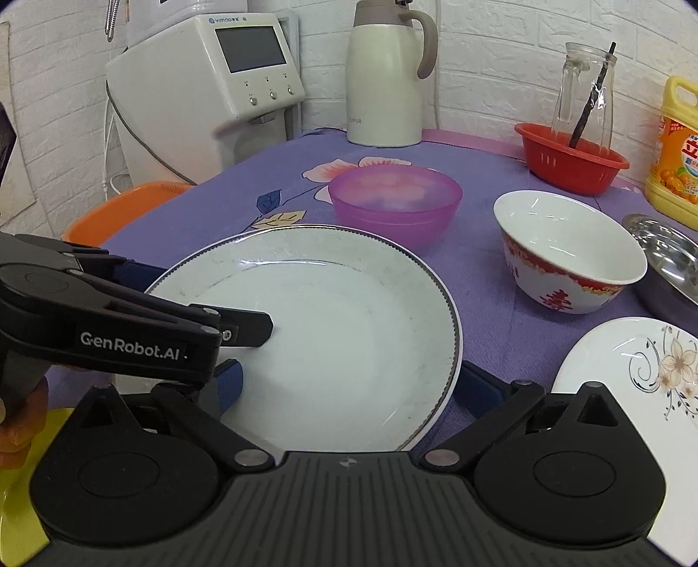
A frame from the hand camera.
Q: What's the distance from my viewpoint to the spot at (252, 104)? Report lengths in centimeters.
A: Approximately 47.5 cm.
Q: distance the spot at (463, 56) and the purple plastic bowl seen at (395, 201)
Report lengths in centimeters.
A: roughly 39.9 cm
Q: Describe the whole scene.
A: A table with a purple floral cloth holds plates, bowls, a red plastic basket with a glass container in it, a pale jug with a handle and a yellow bottle. A black gripper in the foreground is at a white plate with a dark patterned rim. Behind the table are a white machine with a dark screen and a white brick-patterned wall.
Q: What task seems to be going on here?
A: Gripping or handling a plate
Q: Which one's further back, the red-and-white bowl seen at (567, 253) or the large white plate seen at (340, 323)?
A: That would be the red-and-white bowl.
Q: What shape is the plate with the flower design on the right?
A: Round
